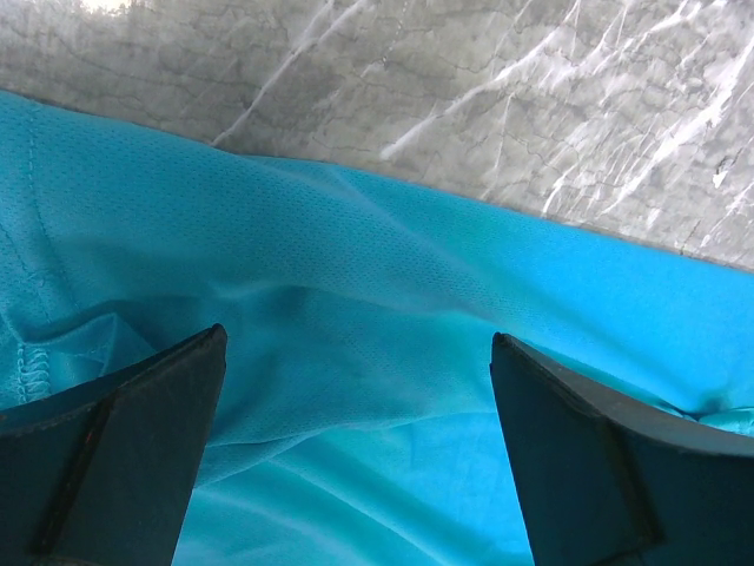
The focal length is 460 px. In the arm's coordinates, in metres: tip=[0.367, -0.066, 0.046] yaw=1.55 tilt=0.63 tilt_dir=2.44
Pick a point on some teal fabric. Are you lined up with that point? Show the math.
Teal fabric: at (362, 289)
Going straight down, the gripper lands at: (329, 306)
Error right in the image ≈ 0.011 m
Error up in the image ≈ 0.007 m
Image right, in the arm's axes = (cos(yaw), sin(yaw)) = (cos(1.55), sin(1.55)) = (0.021, 1.000)
Image up, in the arm's axes = (-sin(yaw), cos(yaw)) = (-1.000, 0.021)
Move = error right × image right + error up × image up = 0.011 × (0.021, 1.000) + 0.007 × (-1.000, 0.021) = (-0.007, 0.011) m
New position = tip + move = (0.367, -0.066) + (-0.007, 0.011) = (0.360, -0.055) m
Distance to move = √((-0.007)² + 0.011²) = 0.013 m
Lined up (within 0.02 m)? 0.013 < 0.02, so yes
